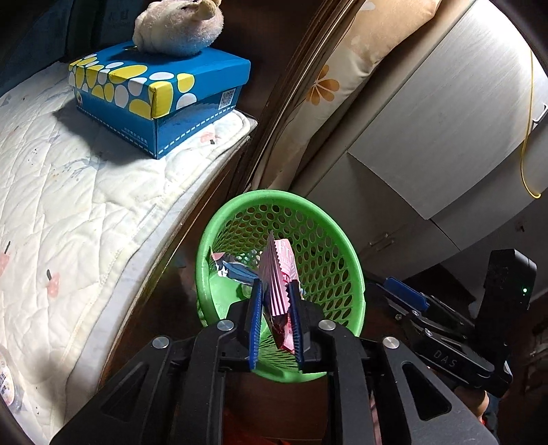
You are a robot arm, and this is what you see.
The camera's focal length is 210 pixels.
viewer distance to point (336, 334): 7.1 cm.
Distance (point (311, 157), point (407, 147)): 45.3 cm.
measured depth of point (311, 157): 83.5 cm.
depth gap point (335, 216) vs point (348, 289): 37.5 cm.
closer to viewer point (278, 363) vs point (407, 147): Point (278, 363).
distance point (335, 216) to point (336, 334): 68.6 cm.
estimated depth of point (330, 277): 38.1 cm.
